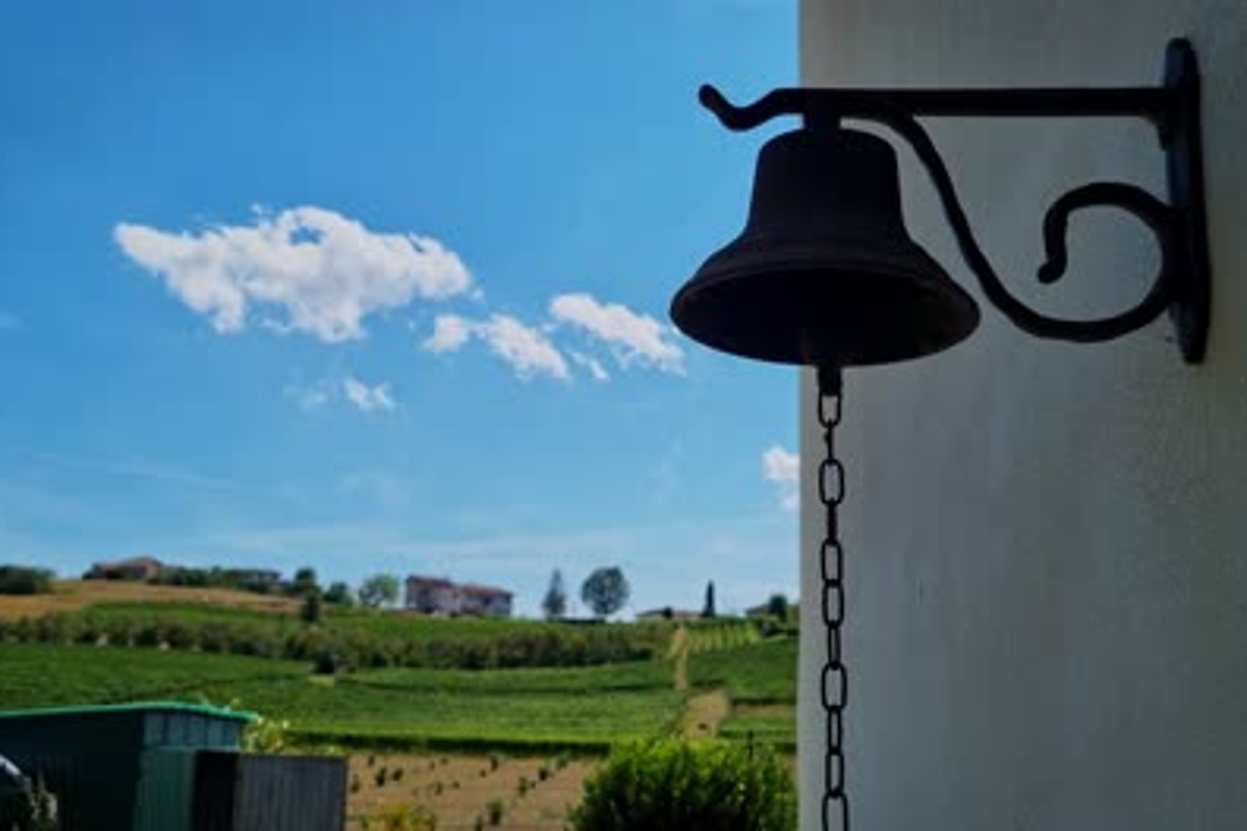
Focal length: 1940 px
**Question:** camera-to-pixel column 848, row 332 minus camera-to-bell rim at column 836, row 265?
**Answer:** 20.7 cm

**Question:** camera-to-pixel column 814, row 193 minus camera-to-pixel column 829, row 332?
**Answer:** -17.3 cm

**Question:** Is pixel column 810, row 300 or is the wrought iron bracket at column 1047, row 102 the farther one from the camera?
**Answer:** pixel column 810, row 300

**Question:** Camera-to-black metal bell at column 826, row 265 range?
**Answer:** 104.8 cm

